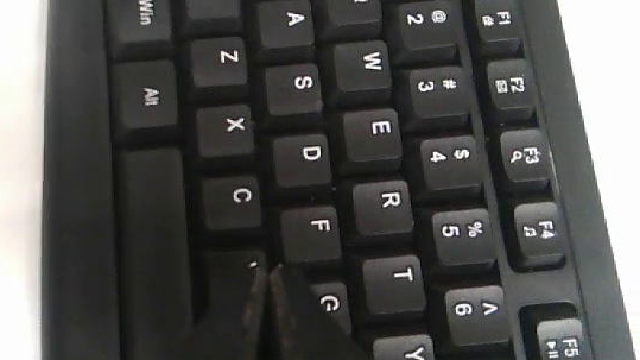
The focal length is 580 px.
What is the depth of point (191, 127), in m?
0.152
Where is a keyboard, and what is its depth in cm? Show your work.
Pixel: (333, 95)
Opposite edges: (44, 199), (599, 199)
Span in pixels = 599 - 44 = 555 px
Real span ≈ 14.4 cm
Distance = focal length × real span / span in pixels = 580 × 14.4 / 555 = 15.0 cm
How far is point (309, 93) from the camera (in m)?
0.153
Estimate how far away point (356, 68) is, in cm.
15.5
